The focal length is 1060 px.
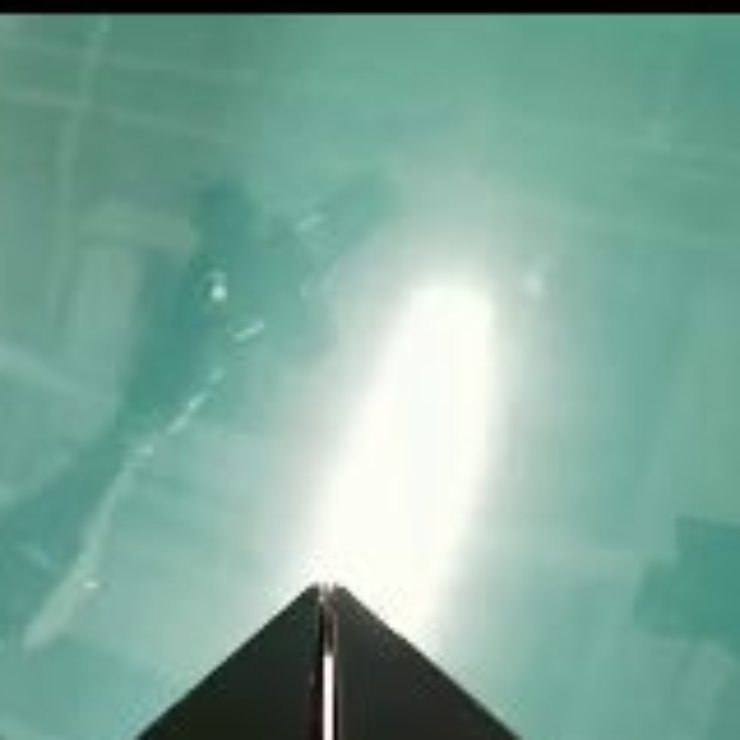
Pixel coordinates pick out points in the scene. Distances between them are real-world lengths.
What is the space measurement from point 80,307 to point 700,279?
223mm

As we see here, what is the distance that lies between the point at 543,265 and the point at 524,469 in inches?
2.53

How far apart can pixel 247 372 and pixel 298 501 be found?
50 millimetres

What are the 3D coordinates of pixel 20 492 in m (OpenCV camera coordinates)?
(-0.139, 0.048, 0.409)

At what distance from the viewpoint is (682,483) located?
321mm

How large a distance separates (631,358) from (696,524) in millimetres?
53

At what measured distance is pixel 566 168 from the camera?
0.344 metres

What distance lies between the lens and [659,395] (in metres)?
0.326

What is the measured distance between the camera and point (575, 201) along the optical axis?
0.342 meters

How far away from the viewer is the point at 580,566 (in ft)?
1.080

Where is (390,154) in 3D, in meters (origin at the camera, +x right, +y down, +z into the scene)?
(0.007, -0.072, 0.366)

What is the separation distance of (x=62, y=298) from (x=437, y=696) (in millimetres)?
321

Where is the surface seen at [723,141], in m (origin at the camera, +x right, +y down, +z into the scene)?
(0.102, -0.066, 0.329)

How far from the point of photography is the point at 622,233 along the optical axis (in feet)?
1.102

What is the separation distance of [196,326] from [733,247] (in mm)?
181

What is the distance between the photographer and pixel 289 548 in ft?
1.200

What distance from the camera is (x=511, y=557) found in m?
0.338

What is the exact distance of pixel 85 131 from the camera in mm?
413
